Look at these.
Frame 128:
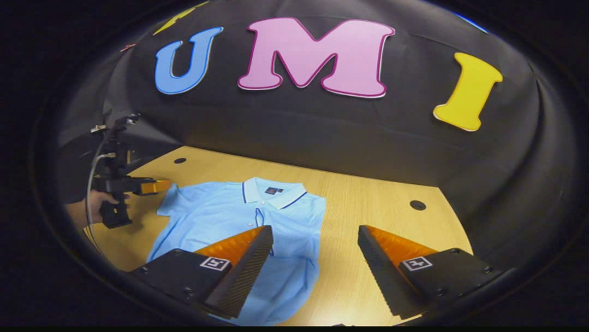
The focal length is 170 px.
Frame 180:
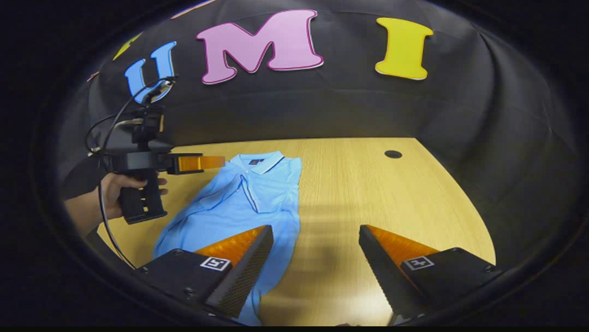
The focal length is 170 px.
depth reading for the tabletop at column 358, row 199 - 34.5 cm
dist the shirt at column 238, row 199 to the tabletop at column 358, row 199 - 29.1 cm
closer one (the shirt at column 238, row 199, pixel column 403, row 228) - pixel column 403, row 228
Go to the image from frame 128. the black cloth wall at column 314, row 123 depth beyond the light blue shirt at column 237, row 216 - 8.6 cm
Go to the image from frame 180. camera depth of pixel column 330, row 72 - 40.3 cm
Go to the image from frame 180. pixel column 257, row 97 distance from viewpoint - 50.3 cm
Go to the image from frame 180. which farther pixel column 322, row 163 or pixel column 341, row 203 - pixel column 322, row 163
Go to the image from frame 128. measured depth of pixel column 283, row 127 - 49.2 cm
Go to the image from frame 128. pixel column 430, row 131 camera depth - 33.5 cm
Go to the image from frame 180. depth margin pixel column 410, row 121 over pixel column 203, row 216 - 13.8 cm
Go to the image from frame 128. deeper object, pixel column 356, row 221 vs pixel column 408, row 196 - pixel column 408, row 196
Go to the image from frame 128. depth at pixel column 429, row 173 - 43.4 cm
